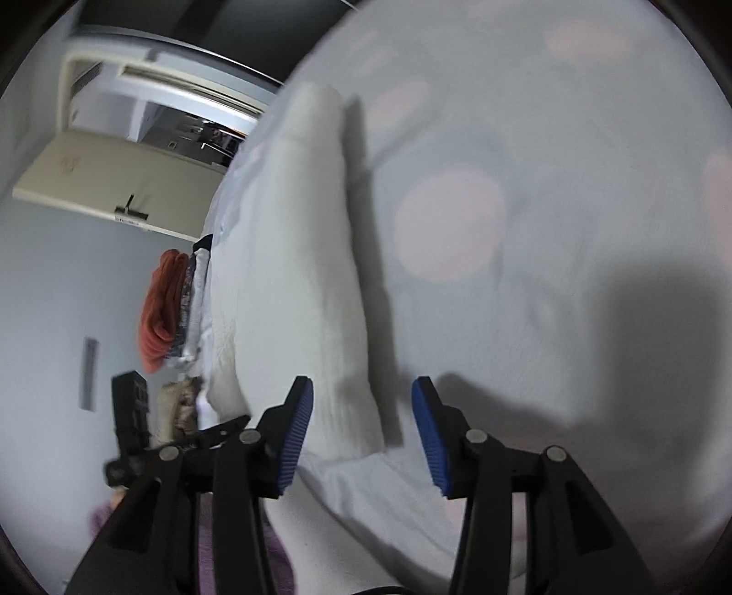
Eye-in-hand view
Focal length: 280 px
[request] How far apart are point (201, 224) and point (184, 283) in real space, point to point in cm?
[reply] 129.4
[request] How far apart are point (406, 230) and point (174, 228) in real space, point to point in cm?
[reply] 186.9
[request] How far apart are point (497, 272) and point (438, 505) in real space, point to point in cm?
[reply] 11.0
